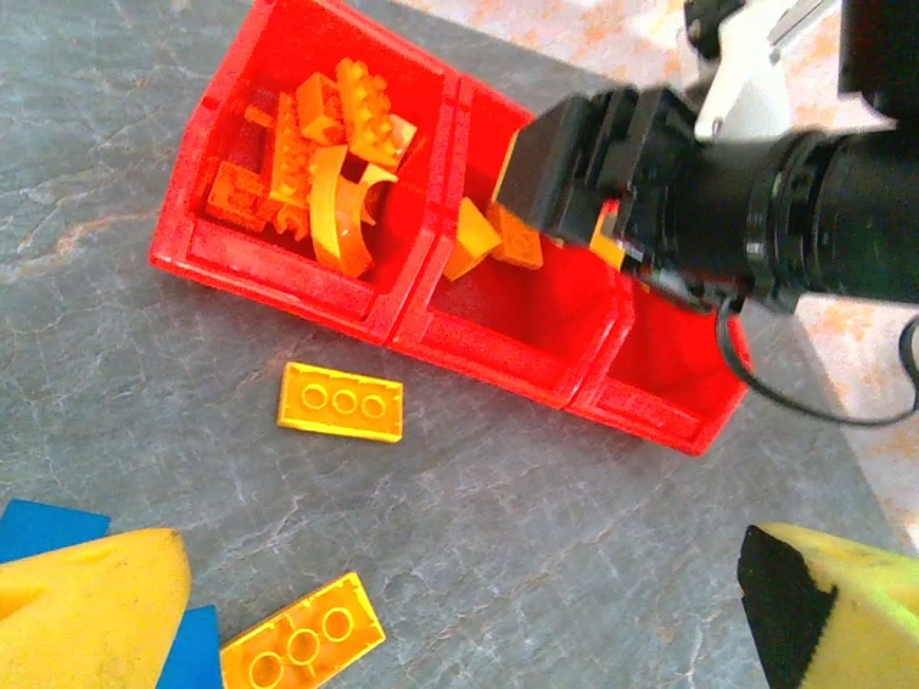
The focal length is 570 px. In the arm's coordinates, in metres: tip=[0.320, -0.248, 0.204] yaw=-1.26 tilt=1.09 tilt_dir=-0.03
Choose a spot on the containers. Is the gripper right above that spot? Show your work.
Containers: at (274, 274)
Spot straight below the gripper: (222, 627)
Gap right in the picture ≈ -0.014 m (as if seen from straight overhead; perspective puts the point's pixel right of the landing spot)
Gap up in the picture ≈ 0.152 m
Picture right, in the arm's axes = (cos(yaw), sin(yaw)) = (cos(-1.26), sin(-1.26)) = (0.306, -0.952)
Picture up, in the arm's axes = (-sin(yaw), cos(yaw)) = (0.952, 0.306)
Move = gap right × picture right + gap up × picture up = -0.014 × (0.306, -0.952) + 0.152 × (0.952, 0.306) = (0.140, 0.060) m
New position = tip + move = (0.320, -0.248) + (0.140, 0.060) = (0.460, -0.188) m
Distance to move = √(0.140² + 0.060²) = 0.152 m
Lined up (within 0.02 m)? 0.152 ≥ 0.02, so no
